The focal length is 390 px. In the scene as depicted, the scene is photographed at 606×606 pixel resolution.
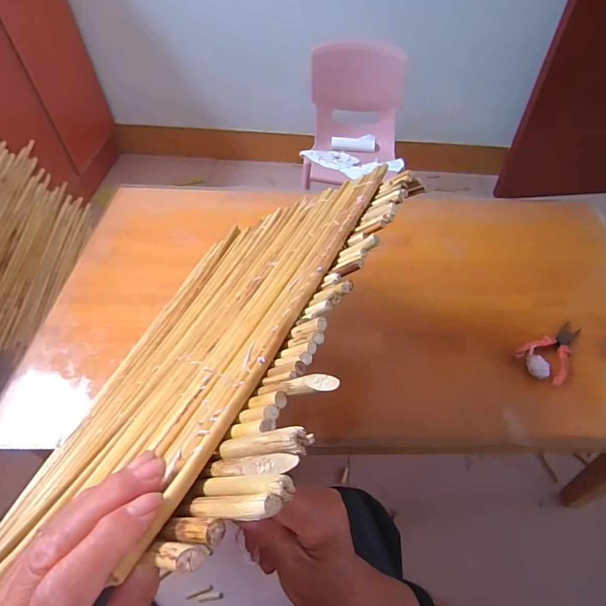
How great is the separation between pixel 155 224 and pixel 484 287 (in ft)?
2.056

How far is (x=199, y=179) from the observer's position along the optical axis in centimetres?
162.5

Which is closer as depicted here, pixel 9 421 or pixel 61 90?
pixel 9 421

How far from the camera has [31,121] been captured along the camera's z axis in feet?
4.097

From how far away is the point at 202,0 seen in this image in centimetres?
165.0

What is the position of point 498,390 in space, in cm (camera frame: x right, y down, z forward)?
(29.7, 13.3, 55.6)

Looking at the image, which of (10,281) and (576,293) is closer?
(576,293)

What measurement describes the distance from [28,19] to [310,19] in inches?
35.79

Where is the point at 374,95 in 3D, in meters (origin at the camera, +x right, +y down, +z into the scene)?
(0.223, -0.608, 1.225)

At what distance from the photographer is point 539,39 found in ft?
3.888

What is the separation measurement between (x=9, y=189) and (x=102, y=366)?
2.295 feet

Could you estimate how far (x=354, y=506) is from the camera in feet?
1.588

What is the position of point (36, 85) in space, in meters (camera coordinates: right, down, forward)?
(-0.736, -0.600, 1.271)

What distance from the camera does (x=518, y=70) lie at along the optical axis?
126.9 centimetres

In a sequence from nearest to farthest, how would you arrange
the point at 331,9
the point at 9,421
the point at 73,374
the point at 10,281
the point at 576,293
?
the point at 9,421 → the point at 73,374 → the point at 576,293 → the point at 10,281 → the point at 331,9

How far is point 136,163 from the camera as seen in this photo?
1732 mm

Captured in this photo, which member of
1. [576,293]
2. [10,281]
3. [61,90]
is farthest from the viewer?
[61,90]

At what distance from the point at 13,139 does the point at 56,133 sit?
0.193 m

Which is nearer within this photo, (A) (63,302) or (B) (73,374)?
(B) (73,374)

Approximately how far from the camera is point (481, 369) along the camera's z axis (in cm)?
58.7

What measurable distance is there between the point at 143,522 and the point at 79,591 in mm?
29

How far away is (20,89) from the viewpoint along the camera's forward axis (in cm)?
122.3

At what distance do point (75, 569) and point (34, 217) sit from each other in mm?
1159
